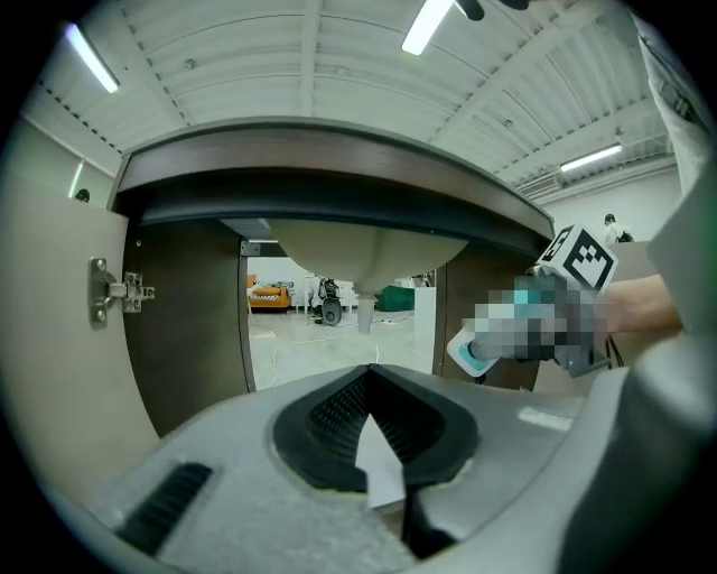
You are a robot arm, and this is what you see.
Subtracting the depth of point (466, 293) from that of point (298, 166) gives -44.6cm.
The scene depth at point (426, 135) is 205.0cm.
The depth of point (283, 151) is 11.6cm.
